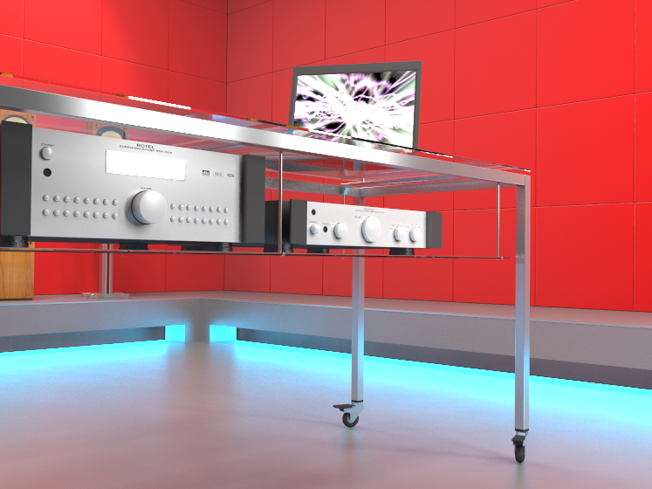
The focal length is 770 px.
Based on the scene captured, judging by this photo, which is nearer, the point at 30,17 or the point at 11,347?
the point at 11,347

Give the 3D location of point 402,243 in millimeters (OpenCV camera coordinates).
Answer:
(155, -3, 1554)

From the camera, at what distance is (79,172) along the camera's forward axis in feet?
3.47

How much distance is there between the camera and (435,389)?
2842 millimetres

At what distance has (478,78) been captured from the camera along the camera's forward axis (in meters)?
4.13

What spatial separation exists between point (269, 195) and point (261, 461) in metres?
3.59

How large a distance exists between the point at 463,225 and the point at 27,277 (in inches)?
90.5

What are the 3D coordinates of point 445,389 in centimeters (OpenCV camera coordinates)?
(44, 53, 284)

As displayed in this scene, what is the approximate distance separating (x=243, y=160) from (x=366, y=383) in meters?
1.85

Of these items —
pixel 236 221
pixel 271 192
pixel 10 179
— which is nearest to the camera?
pixel 10 179

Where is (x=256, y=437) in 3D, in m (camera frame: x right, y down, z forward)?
(-0.18, 0.51, 2.04)

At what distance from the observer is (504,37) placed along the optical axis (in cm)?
402

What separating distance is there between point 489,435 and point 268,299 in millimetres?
2441

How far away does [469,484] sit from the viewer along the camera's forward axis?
1.62 meters

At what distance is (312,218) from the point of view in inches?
54.0

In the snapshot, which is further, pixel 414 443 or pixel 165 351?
pixel 165 351

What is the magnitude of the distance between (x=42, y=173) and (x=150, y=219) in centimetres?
16

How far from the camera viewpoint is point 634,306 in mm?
3509

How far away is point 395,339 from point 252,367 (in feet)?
2.12

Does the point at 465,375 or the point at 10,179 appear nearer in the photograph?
the point at 10,179

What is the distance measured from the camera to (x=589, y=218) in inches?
145

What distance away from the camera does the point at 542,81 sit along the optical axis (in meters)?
3.86

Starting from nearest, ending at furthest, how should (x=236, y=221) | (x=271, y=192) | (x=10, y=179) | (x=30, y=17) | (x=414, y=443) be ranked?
(x=10, y=179) → (x=236, y=221) → (x=414, y=443) → (x=30, y=17) → (x=271, y=192)
